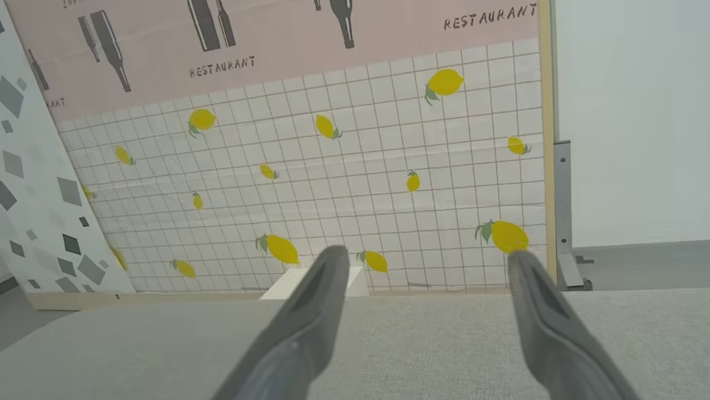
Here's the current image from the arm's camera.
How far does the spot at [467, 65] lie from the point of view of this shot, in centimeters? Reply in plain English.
Seen from the camera, the spot at [467, 65] lies at a depth of 78.1 centimeters.
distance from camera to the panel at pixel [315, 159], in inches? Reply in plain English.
The range from the camera to the panel at pixel [315, 159] is 37.9 inches.
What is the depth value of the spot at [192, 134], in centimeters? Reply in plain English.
The z-distance from the camera to the spot at [192, 134] is 105.3 centimeters.
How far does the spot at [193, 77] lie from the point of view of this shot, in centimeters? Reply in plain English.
Along the camera's viewing axis, the spot at [193, 77] is 99.5 centimeters out.
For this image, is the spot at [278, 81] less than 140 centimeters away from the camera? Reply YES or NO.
YES
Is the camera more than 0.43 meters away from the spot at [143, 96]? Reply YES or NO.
YES
